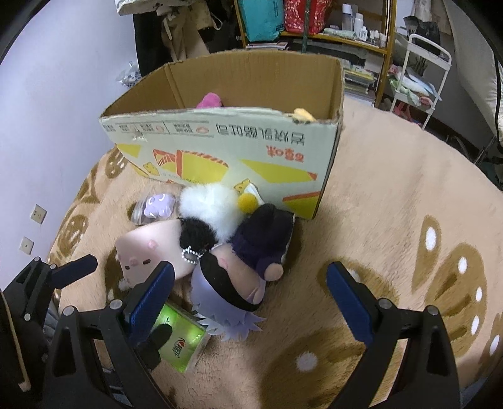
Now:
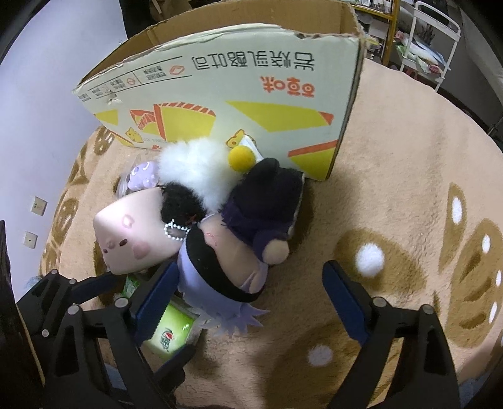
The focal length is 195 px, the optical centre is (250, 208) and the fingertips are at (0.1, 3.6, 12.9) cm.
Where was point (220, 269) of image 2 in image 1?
[231, 285]
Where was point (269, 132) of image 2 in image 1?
[269, 183]
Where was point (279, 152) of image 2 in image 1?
[276, 197]
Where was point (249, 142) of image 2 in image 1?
[253, 189]
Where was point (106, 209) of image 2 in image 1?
[130, 233]
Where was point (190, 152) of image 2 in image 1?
[207, 195]
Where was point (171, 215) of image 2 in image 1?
[189, 242]
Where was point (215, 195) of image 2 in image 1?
[226, 229]
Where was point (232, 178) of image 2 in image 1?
[239, 217]
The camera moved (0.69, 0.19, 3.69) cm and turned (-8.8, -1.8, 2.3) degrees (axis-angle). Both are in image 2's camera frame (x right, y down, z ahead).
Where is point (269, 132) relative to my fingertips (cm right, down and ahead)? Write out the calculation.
Same point in image 1: (269, 183)
Lens distortion: too large to triangulate
Estimated depth ≈ 11.0 cm
Right of the camera ≈ 1.1 cm
Down from the camera ≈ -4.6 cm
Offset = (right, down, depth) - fingertips = (1.1, -4.6, 11.0) - (0.1, 3.6, 12.9) = (1.0, -8.2, -1.9) cm
Between the fingers? no
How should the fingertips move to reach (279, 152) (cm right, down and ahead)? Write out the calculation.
Same point in image 1: (276, 197)
Lens distortion: too large to triangulate
Estimated depth ≈ 12.6 cm
Right of the camera ≈ 1.9 cm
Down from the camera ≈ -3.8 cm
Offset = (right, down, depth) - fingertips = (1.9, -3.8, 12.6) - (0.1, 3.6, 12.9) = (1.8, -7.4, -0.3) cm
Between the fingers? no
